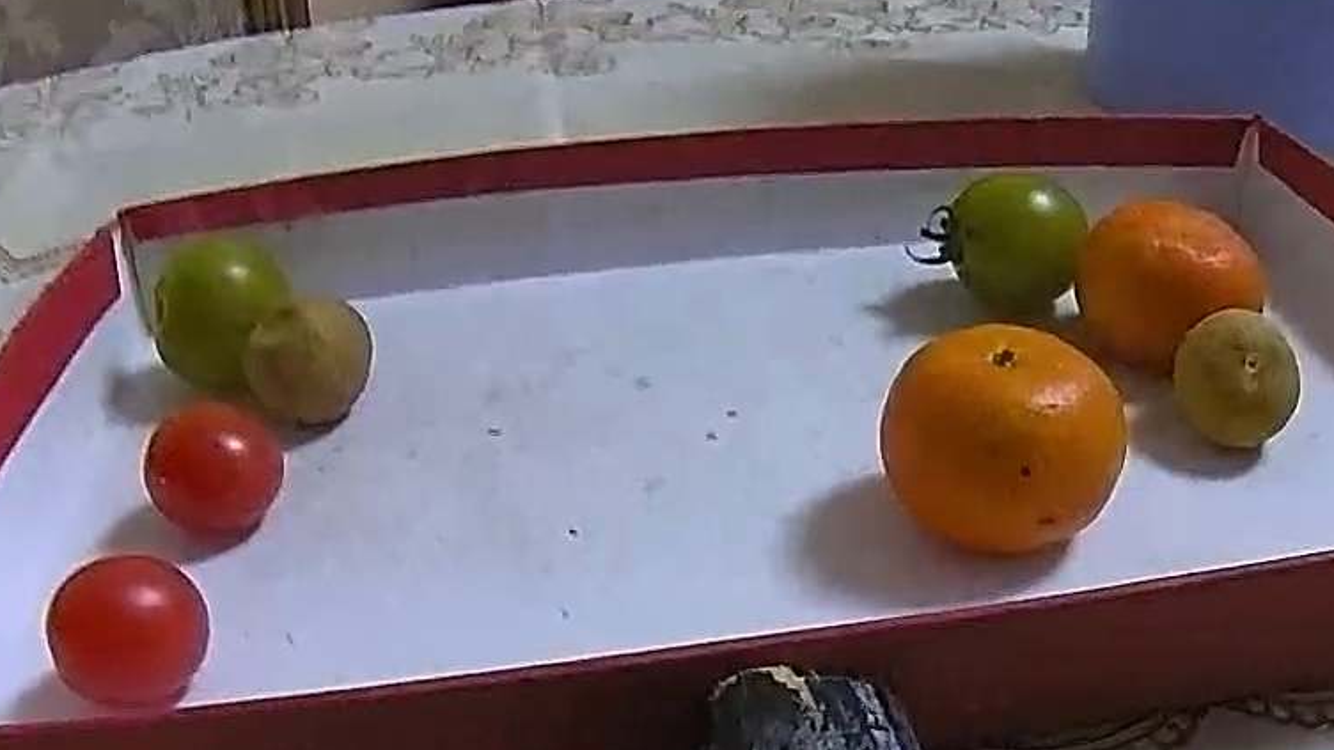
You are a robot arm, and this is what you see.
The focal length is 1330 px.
In the wrist camera image, does the red-rimmed white tray at column 600, row 484 need to be moved right or left to be at the green tomato at column 1013, row 229? Return JSON.
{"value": "right"}
With fingers that open to 20 millimetres, is the green tomato at column 1013, row 229 too wide for the gripper to close around it? Return JSON.
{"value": true}
To bring the green tomato at column 1013, row 229 over to the red-rimmed white tray at column 600, row 484, does the robot need to move it down or up in the image? Return JSON.
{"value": "down"}
